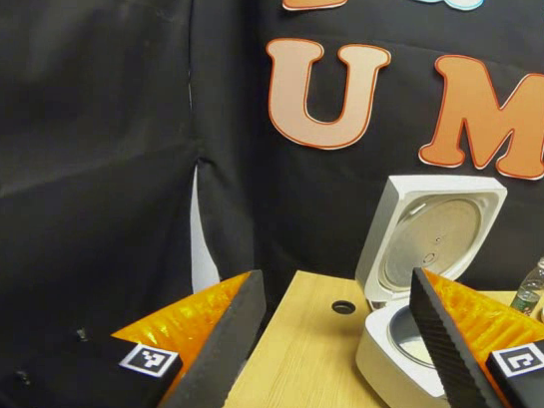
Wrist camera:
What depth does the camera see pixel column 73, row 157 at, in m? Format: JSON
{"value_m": 0.517}
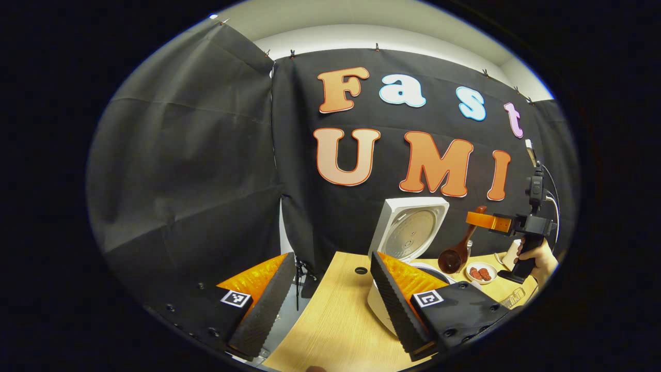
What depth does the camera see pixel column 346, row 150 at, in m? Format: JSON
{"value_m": 0.765}
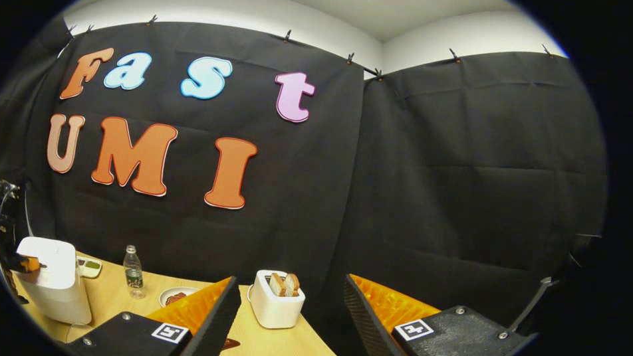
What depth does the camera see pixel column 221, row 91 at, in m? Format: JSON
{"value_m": 0.736}
